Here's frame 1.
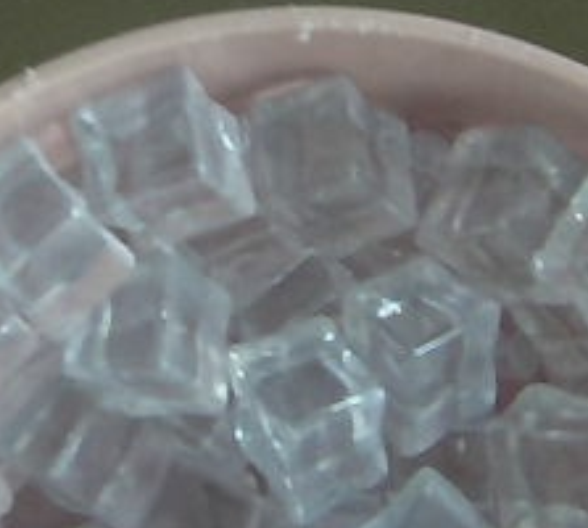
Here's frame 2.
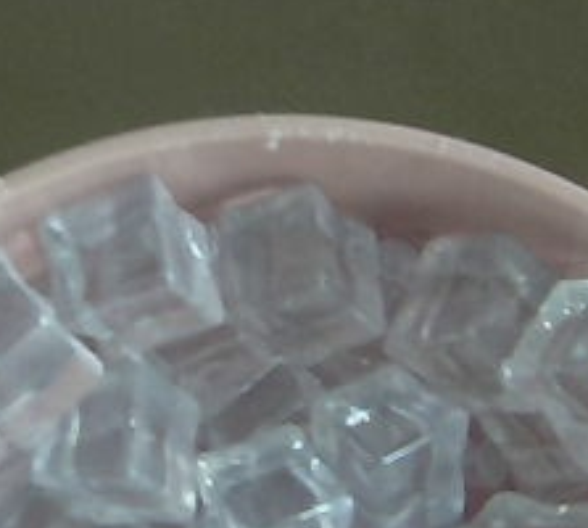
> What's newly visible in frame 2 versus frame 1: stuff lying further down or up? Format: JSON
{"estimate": "up"}
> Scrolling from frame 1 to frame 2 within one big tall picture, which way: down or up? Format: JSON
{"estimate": "up"}
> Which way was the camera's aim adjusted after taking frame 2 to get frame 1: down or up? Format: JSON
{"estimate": "down"}
